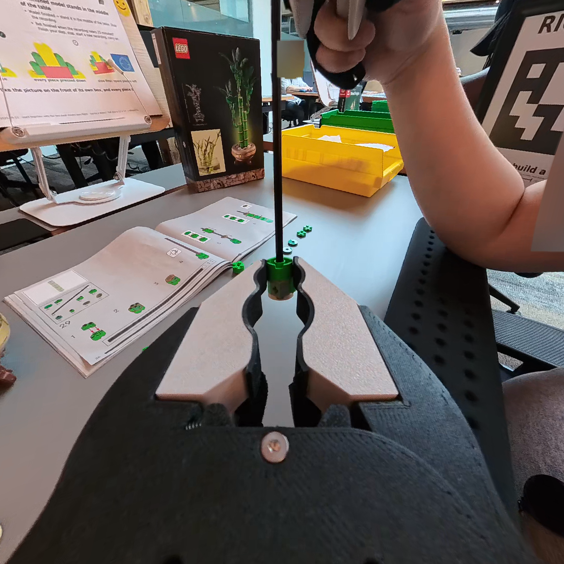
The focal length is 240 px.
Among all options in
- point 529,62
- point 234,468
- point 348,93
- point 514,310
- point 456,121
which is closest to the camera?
point 234,468

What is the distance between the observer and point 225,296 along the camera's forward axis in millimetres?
101

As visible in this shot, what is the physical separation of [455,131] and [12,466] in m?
0.45

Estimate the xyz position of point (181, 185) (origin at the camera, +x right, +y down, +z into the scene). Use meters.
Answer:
(-0.245, -0.234, 0.576)

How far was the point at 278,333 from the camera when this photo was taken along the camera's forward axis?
24.7cm

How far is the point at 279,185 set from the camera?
12.3 centimetres

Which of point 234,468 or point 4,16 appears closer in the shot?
point 234,468

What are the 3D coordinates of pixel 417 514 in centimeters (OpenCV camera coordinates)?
(2.4, 4.1, 4.1)

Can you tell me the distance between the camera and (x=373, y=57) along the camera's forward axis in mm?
208

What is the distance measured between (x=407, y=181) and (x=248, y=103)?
1.481ft

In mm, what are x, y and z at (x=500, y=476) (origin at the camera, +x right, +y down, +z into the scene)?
(134, 119, 145)

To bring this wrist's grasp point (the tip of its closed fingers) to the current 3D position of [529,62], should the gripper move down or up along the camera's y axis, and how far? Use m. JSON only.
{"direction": "up", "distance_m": 0.383}

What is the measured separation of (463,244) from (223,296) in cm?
32.9

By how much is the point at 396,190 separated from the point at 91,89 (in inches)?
24.88

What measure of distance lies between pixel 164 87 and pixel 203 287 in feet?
1.40

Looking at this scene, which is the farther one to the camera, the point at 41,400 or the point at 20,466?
the point at 41,400

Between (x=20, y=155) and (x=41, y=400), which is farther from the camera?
(x=20, y=155)

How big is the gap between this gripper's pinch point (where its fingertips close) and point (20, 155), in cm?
267.1

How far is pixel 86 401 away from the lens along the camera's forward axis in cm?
19.1

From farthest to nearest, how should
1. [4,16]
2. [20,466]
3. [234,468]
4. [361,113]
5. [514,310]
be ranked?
[514,310]
[361,113]
[4,16]
[20,466]
[234,468]

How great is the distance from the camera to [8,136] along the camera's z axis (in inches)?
12.12

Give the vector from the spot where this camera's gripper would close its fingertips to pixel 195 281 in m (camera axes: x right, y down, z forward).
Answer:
(-0.107, 0.014, 0.142)

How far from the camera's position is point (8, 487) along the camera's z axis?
149 mm

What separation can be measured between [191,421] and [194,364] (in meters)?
0.02

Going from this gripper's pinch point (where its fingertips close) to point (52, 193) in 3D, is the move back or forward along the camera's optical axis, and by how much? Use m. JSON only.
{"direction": "forward", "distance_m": 0.297}

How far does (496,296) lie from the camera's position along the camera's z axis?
1.20 meters

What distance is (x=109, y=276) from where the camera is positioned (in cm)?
30.7
